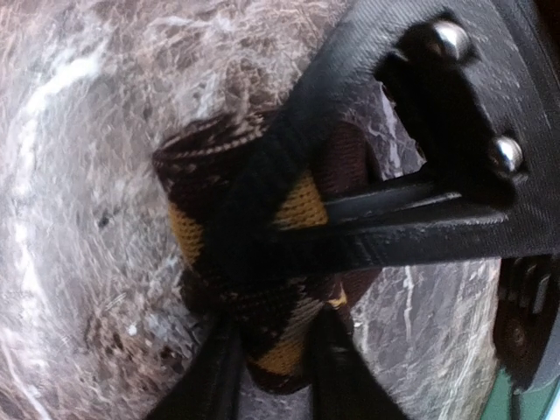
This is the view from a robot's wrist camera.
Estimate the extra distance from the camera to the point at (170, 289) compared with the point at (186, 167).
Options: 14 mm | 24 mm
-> 24 mm
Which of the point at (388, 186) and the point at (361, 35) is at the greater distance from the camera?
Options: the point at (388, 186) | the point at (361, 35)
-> the point at (388, 186)
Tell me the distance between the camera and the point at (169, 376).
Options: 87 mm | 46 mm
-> 87 mm
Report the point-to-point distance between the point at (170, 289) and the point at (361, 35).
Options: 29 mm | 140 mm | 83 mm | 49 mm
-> 83 mm
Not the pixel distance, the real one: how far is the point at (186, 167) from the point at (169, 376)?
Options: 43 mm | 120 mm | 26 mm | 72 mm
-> 72 mm
